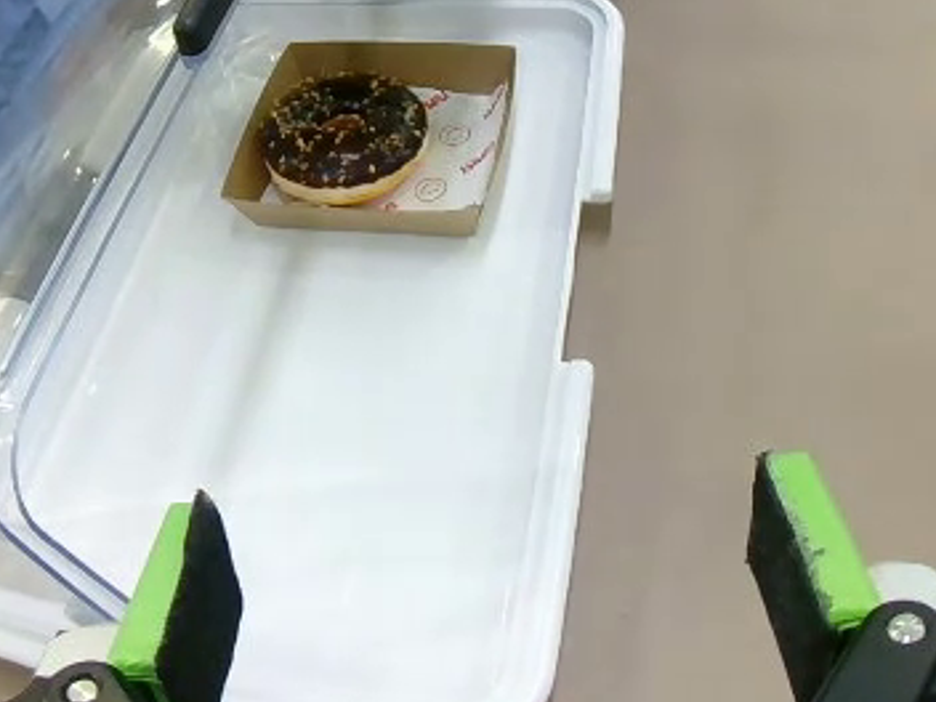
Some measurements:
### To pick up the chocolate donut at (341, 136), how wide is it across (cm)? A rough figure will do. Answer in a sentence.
The real-world width of the chocolate donut at (341, 136) is close to 9 centimetres.

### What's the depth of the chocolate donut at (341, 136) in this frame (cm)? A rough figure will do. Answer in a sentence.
Relative to the camera, the chocolate donut at (341, 136) sits at a depth of 52 centimetres.

